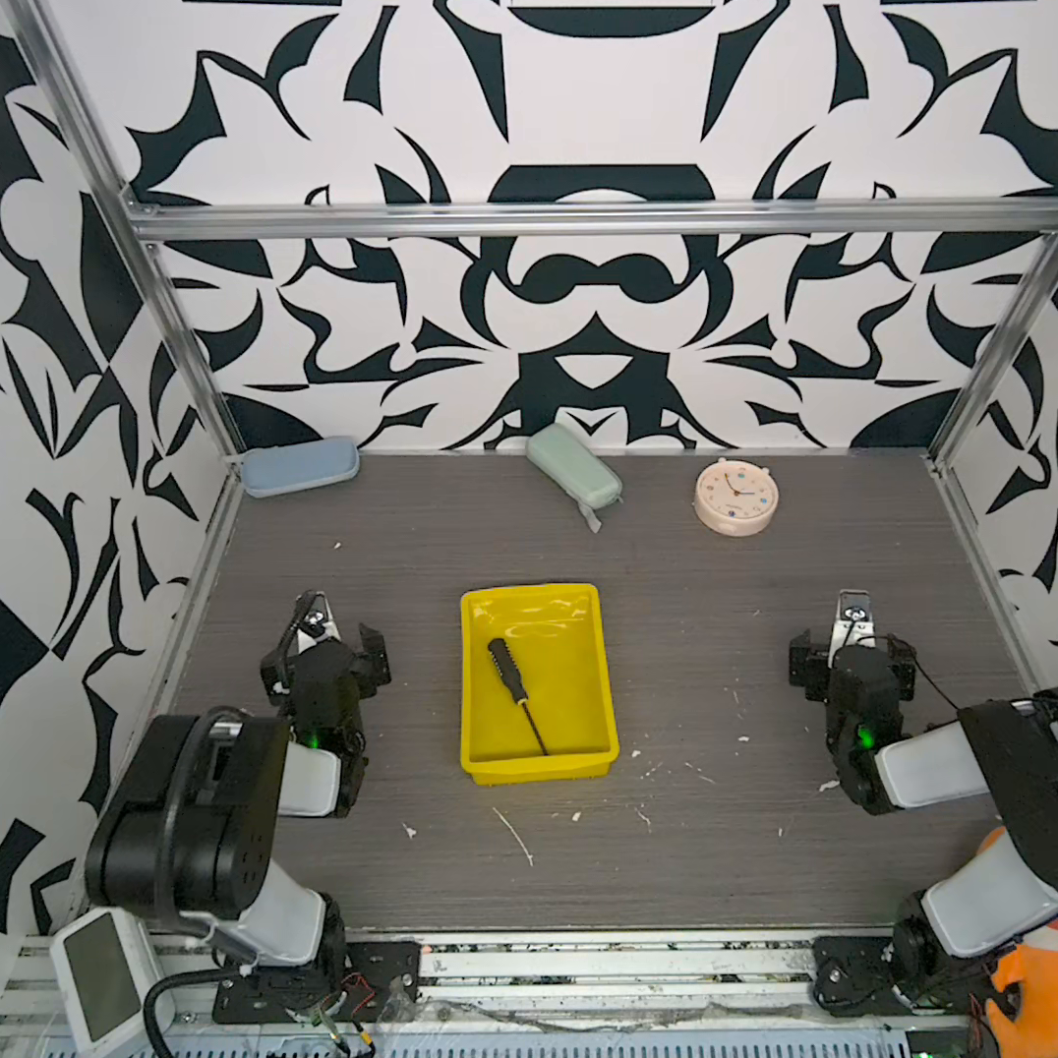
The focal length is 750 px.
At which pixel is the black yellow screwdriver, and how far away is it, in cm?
(503, 663), 96.2 cm
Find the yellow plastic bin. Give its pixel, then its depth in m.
(552, 635), 1.031 m
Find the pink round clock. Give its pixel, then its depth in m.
(734, 499), 1.143 m
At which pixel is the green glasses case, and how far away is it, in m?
(593, 488), 1.154 m
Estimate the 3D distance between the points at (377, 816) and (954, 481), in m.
1.054
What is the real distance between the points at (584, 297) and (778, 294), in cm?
27.5
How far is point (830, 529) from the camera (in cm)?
114.6
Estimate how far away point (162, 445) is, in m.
1.066
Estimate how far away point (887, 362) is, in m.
1.153
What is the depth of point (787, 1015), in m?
0.735
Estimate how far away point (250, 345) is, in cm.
112.3
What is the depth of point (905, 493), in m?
1.224
